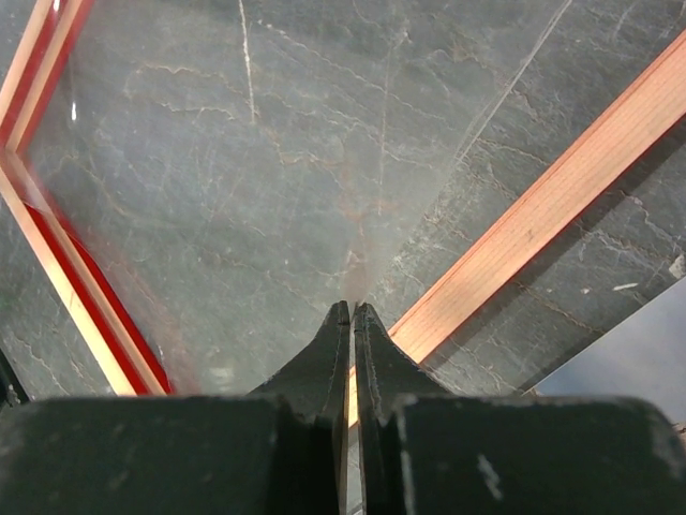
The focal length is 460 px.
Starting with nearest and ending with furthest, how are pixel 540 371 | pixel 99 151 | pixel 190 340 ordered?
1. pixel 540 371
2. pixel 190 340
3. pixel 99 151

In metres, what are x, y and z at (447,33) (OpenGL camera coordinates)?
(0.044, 0.094, -0.193)

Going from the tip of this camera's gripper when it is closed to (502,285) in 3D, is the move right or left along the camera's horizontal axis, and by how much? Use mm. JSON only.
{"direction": "right", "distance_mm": 61}

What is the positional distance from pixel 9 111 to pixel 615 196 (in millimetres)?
406

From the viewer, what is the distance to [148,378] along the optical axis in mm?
287

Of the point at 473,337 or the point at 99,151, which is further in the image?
the point at 99,151

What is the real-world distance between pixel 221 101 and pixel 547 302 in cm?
19.7

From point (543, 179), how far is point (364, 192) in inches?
3.07

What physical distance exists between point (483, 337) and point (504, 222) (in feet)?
0.16

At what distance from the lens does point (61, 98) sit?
334 millimetres

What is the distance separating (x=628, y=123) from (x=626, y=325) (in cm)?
7.1

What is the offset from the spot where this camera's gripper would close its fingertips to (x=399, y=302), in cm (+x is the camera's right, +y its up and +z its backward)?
(2.2, -0.2, -5.8)

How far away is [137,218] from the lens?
0.30 metres

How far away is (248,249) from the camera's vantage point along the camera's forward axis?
251 millimetres

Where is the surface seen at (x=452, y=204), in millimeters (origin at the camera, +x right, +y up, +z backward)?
(47, 22, -194)

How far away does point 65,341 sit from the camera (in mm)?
341

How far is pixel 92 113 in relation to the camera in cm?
31.6

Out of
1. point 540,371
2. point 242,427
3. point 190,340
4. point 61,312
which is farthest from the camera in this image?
point 61,312

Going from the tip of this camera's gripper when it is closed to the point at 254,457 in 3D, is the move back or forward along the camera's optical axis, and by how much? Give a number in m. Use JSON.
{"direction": "back", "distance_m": 0.118}

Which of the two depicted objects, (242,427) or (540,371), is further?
(540,371)

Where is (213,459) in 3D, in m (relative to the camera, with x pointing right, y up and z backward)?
(-0.009, -0.014, -0.031)

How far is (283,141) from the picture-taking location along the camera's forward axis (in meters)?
0.24

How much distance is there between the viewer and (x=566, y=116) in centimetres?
17.1

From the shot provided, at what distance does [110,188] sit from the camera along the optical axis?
309mm

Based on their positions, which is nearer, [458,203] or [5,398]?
[458,203]

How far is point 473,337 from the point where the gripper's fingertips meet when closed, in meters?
0.07

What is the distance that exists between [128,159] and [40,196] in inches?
4.05
